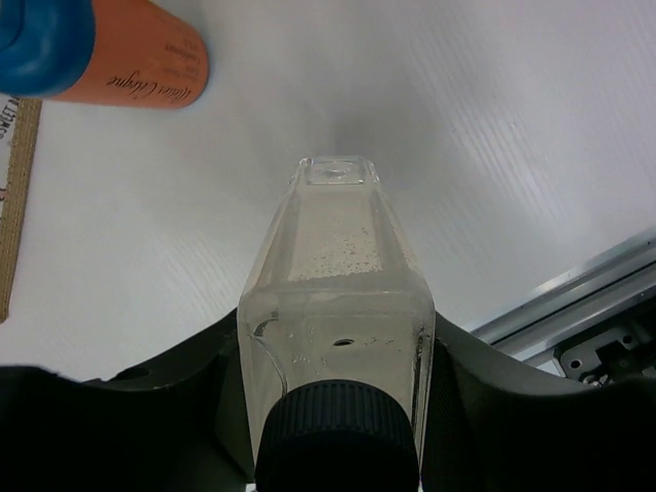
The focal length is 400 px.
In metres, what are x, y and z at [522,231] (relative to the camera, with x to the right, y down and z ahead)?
(0.134, -0.011, 0.282)

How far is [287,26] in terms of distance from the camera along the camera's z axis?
0.824 feet

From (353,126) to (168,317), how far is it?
0.673ft

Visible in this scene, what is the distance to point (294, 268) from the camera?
0.106 m

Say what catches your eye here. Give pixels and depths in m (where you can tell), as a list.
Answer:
- dark grey cap (338, 436): 0.076 m
- clear-whitish bottle (338, 247)

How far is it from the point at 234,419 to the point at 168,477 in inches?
1.01

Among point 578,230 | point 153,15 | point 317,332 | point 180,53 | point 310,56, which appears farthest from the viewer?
point 578,230

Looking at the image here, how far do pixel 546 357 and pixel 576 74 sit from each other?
0.202 m

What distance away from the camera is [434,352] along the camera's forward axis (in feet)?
0.302

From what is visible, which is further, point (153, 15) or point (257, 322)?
point (153, 15)

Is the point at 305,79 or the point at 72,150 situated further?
the point at 72,150

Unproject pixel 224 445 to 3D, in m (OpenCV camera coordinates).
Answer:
(-0.023, 0.042, 0.083)

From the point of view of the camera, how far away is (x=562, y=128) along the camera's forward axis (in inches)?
10.25

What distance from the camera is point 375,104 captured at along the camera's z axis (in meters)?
0.262

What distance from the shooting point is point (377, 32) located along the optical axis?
25.0 cm

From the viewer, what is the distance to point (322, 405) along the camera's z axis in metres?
0.080

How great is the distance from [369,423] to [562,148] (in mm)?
257

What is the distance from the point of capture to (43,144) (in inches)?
11.09
